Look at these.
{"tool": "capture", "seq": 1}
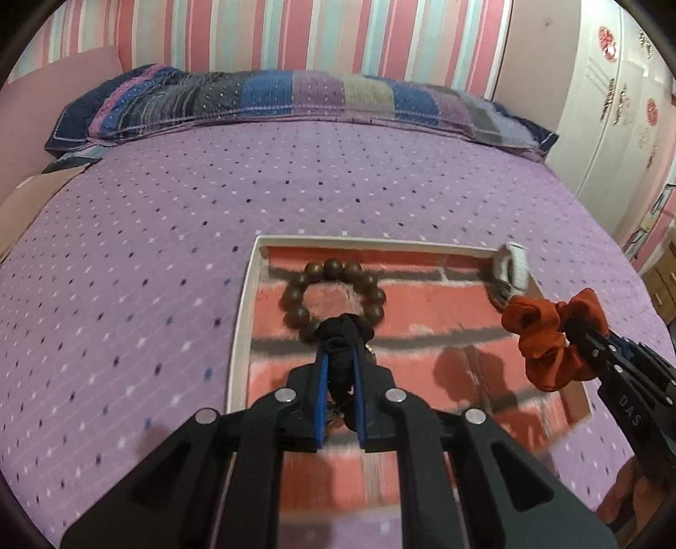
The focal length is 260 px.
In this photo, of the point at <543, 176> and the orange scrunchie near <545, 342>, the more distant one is the point at <543, 176>.
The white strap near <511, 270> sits 0.254 m from the camera.
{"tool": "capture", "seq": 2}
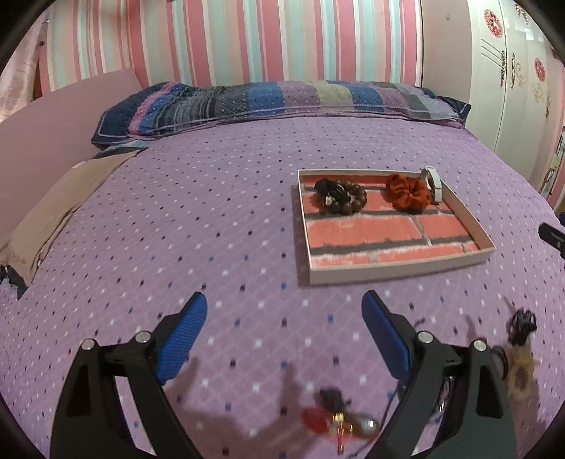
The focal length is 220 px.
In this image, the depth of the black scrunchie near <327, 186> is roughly 0.363 m.
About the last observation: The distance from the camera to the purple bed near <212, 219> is 0.379 m.
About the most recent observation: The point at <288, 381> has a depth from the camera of 0.178 m.
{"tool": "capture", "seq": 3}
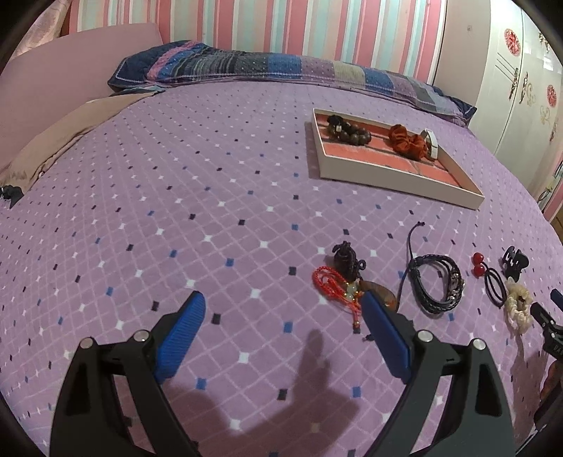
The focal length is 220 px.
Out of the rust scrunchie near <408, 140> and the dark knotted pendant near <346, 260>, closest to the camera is the dark knotted pendant.
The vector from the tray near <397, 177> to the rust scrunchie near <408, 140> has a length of 0.189 m.
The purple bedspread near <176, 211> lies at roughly 0.219 m from the camera.
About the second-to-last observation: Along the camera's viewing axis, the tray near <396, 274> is 0.252 m out.
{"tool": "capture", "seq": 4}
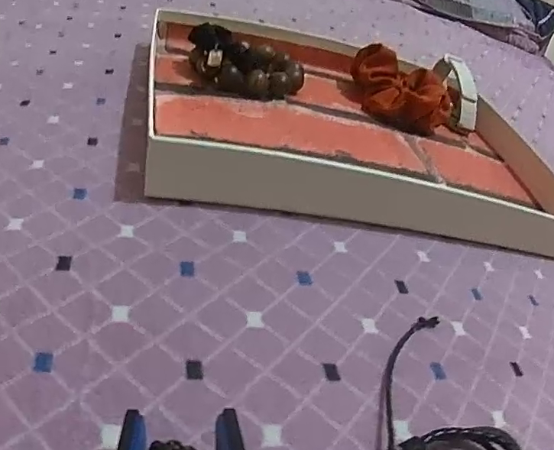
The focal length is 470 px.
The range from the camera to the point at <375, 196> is 0.250 m.
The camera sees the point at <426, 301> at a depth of 0.227 m.
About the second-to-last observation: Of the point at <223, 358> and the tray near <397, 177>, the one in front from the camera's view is the point at <223, 358>.
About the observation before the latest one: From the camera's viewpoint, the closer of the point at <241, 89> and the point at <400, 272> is the point at <400, 272>.
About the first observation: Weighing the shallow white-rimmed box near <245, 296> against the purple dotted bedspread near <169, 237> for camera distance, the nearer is the shallow white-rimmed box.
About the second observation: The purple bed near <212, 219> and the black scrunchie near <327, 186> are 0.211 m apart.
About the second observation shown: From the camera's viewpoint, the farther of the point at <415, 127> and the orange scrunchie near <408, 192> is the point at <415, 127>.
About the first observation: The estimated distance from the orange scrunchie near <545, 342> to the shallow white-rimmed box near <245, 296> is 0.226 m.
